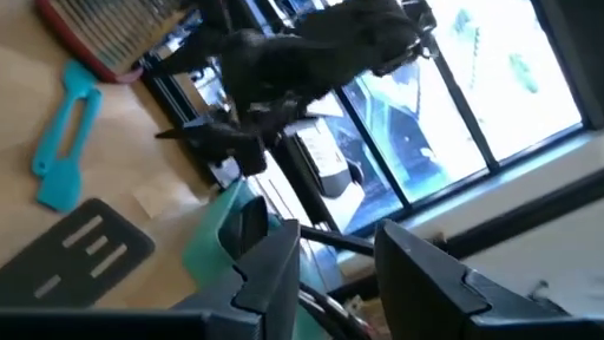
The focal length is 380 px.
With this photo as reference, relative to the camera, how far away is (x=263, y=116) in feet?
1.183

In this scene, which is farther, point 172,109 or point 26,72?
point 172,109

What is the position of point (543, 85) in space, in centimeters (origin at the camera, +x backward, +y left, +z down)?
(-322.2, -204.9, -71.7)

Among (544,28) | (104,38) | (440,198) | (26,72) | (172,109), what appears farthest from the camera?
(440,198)

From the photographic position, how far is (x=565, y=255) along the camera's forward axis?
3061mm

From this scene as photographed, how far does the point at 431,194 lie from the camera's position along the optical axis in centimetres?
367.3

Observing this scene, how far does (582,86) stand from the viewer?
306.2 cm

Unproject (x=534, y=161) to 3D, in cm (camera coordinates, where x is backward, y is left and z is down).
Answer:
(-327.1, -200.6, -7.6)

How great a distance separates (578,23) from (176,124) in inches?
135.93

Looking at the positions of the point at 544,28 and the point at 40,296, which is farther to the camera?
the point at 544,28

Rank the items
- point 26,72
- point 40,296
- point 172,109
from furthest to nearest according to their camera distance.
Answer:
point 172,109 > point 26,72 > point 40,296

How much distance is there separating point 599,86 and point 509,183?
40.34 inches

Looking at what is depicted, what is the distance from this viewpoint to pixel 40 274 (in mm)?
311

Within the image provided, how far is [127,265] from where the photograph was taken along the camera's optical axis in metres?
0.371

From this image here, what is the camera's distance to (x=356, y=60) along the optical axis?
32.8cm

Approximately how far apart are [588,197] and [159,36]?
69.1 cm

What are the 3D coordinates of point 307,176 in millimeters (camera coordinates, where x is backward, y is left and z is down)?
(-985, -13, 17)

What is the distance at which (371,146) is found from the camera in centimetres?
364.5

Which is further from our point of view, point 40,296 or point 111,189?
point 111,189

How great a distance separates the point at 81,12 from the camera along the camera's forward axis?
49.1 centimetres

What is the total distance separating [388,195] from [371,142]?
55.2 centimetres

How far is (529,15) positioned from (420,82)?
3.177ft

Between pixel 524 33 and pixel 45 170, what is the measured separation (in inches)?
142.65
